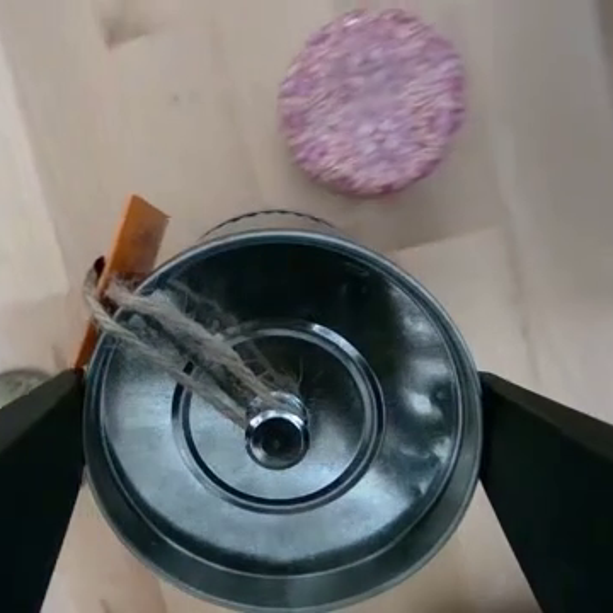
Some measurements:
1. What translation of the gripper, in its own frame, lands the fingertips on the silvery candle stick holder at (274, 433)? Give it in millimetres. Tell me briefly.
3 mm to the left, 1 mm down and 11 mm back in the hand's frame.
